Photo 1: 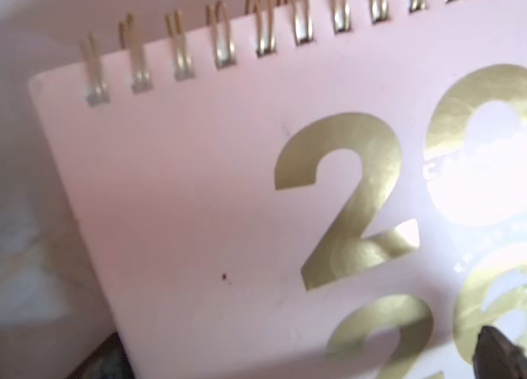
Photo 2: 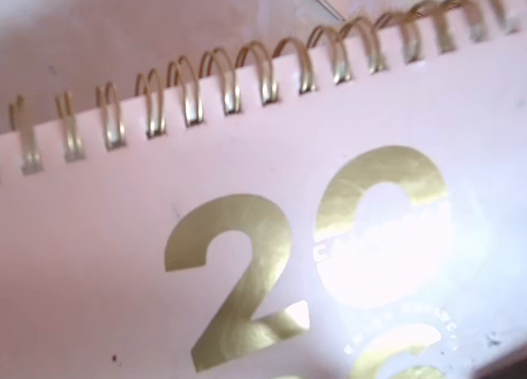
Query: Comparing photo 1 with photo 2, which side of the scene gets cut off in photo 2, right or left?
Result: Left
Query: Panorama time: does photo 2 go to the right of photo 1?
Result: Yes
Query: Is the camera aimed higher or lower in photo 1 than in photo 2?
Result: Lower
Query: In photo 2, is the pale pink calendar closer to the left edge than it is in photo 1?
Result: Yes
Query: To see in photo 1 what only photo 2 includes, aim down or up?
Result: Up
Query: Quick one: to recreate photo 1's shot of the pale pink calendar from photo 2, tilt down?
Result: Yes
